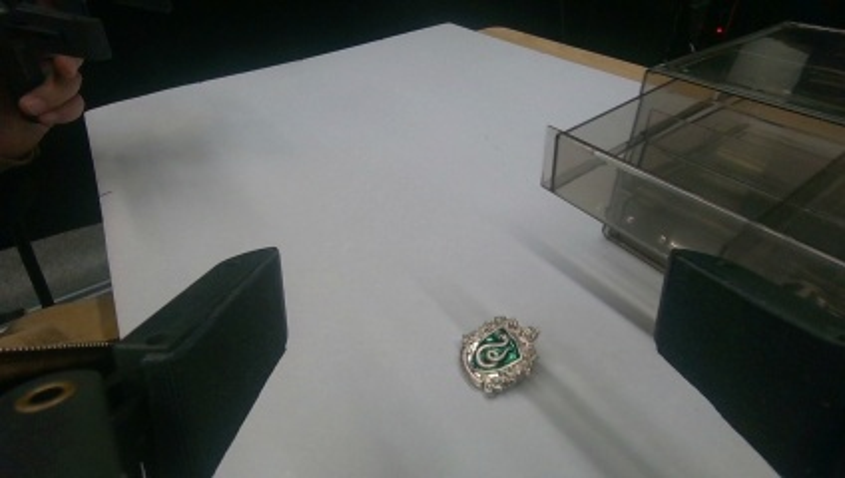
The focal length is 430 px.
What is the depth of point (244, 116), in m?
0.440
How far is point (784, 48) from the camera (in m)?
0.234
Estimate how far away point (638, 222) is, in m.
0.162
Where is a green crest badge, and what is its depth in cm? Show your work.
Position in the image: (497, 351)
Opposite edges: (467, 373), (538, 331)
Size in the image = √((538 − 467)² + (373 − 331)²) = 82 px
Real size ≈ 3.8 cm
Depth = focal length × real size / size in the image = 430 × 3.8 / 82 = 19.9 cm
